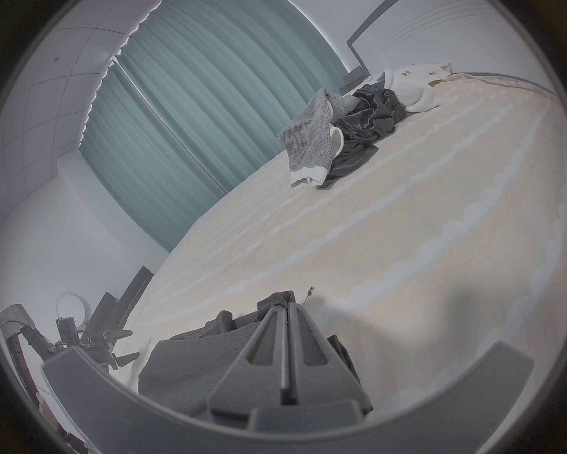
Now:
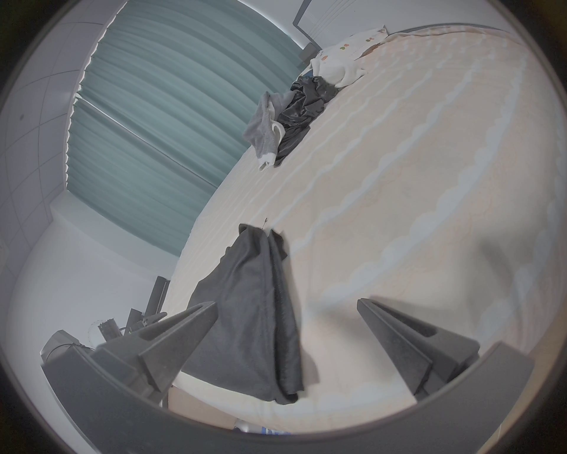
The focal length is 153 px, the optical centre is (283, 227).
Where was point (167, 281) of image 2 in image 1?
[150, 276]
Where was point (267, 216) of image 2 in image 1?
[314, 283]
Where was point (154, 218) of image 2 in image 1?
[154, 206]
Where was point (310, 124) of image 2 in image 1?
[376, 144]
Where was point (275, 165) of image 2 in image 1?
[322, 187]
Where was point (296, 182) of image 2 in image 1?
[383, 232]
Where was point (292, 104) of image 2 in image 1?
[354, 112]
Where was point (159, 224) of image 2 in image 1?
[158, 215]
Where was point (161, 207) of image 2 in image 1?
[164, 198]
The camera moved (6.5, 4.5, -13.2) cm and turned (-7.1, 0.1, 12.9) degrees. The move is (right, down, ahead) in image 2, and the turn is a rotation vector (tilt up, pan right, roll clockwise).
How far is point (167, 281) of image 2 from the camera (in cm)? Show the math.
Same point in image 1: (150, 276)
Lens distortion: too large to triangulate
Estimated depth: about 202.6 cm
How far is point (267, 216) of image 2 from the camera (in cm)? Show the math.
Same point in image 1: (314, 283)
Lens distortion: small
Without the rotation = (314, 283) rotated by (7.1, -0.1, -12.9) degrees = (322, 255)
Disparity in x = 322 - 267 = 55 px
Pixels from centre = 322 - 283 = 39 px
Depth = (focal length * move right - pixels from centre * move ahead) / disparity = (153 * 6.5 - 39 * (-13.2)) / 55 = (994.5 - (-514.8)) / 55 = 1509.3 / 55 = 27.4 cm
